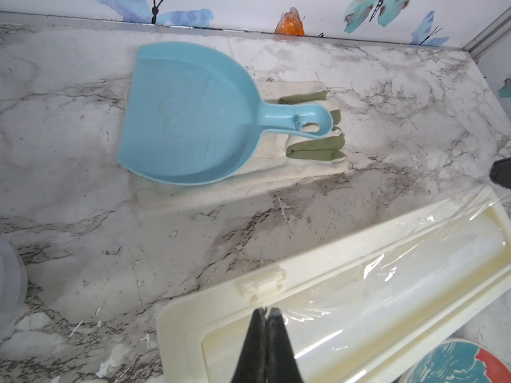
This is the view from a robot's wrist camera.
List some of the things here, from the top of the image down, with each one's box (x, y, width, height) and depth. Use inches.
blue dustpan: [118, 42, 215, 143]; 9.0 in
beige cloth: [133, 82, 215, 128]; 9.5 in

